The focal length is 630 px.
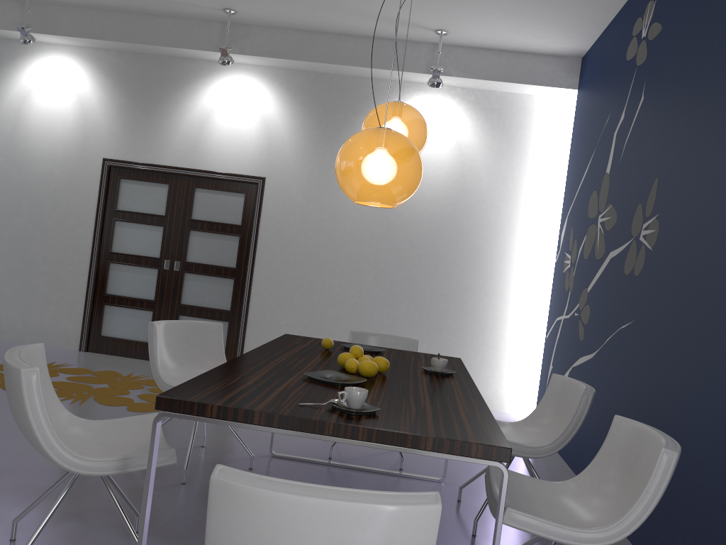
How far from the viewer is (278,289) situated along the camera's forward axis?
6.50 meters

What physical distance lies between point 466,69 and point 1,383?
16.1ft

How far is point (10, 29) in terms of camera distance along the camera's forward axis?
21.1 ft

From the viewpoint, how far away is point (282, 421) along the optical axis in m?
1.97

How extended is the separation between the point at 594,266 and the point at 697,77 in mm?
1715

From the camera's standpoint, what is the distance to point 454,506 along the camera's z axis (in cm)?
355

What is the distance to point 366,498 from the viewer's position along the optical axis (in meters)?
1.30

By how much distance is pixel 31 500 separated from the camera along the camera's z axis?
292 cm

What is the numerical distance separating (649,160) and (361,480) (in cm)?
260

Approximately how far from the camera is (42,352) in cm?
252

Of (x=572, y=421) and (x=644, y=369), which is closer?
(x=572, y=421)

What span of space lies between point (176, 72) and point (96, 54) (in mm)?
905

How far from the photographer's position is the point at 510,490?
248cm

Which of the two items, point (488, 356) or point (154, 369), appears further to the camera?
point (488, 356)

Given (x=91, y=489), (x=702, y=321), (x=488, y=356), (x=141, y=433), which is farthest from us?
(x=488, y=356)

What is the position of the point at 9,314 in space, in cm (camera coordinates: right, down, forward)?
(-378, 45, 673)

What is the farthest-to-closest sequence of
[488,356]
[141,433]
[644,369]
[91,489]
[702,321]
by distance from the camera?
[488,356] > [644,369] > [91,489] > [702,321] > [141,433]

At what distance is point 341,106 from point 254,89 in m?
0.92

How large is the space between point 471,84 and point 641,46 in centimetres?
216

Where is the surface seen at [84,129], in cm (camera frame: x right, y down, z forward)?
(-296, -152, 667)

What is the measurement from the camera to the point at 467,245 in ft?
20.8

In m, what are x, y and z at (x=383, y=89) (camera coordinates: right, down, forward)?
(0.21, -1.87, 6.42)

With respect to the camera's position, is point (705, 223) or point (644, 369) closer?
point (705, 223)
